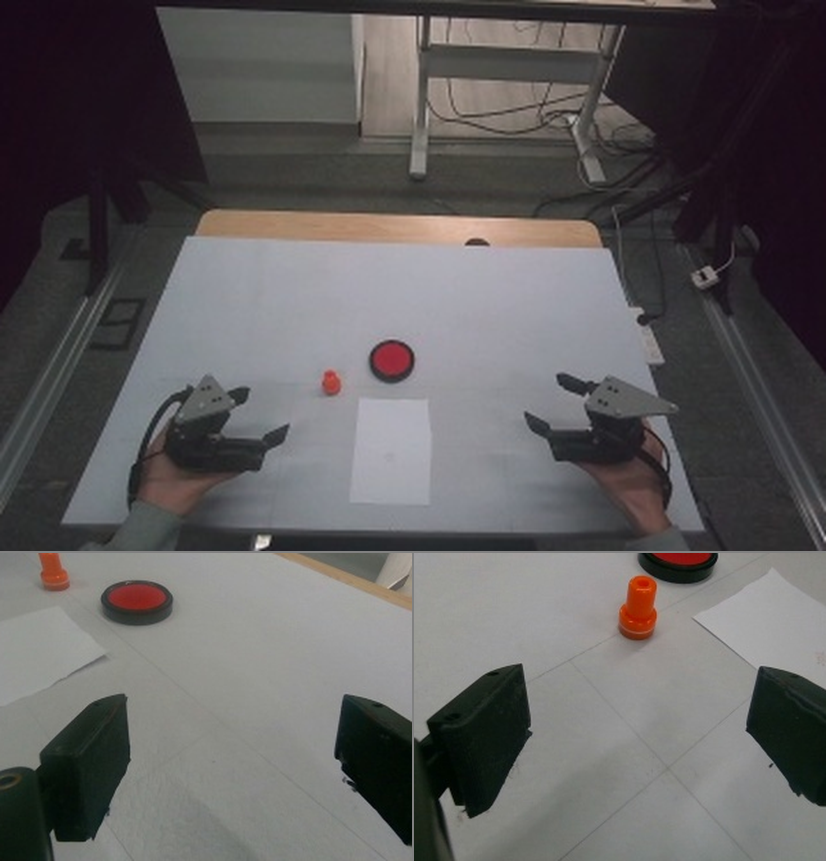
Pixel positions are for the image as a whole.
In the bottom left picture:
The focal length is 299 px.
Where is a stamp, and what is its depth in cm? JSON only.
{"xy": [52, 568], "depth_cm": 29.7}
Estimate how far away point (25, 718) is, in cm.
18.8
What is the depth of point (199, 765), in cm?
17.4
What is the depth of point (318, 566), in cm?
47.0
